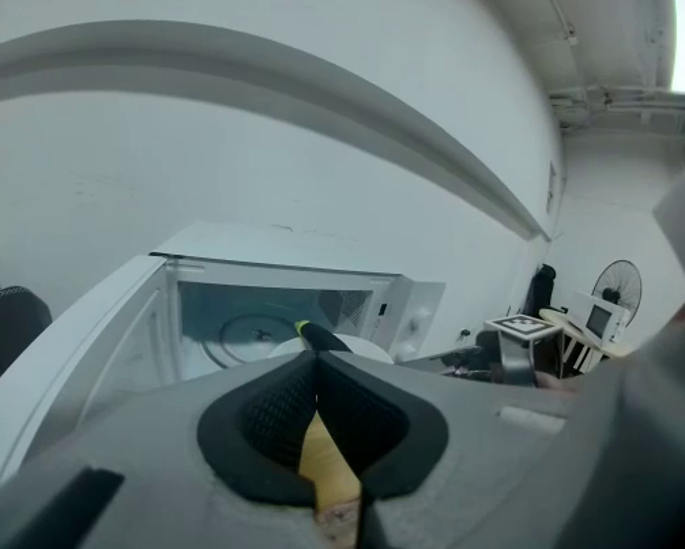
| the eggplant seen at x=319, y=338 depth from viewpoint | 25 cm |
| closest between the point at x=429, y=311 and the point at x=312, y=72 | The point at x=429, y=311 |
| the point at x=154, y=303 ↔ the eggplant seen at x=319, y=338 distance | 19 cm |
